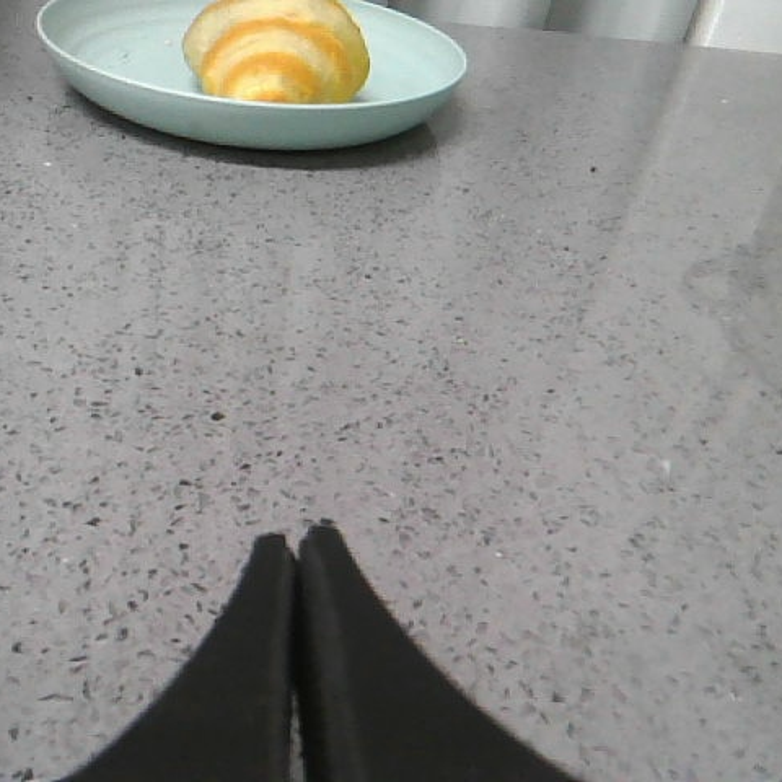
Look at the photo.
fingertip advance needed to reach the bread seen at <276, 49> (centimeters) = 26.1
planar gripper move to the bread seen at <276, 49> (centimeters; use signs: + is right and up) = -0.7, 8.0
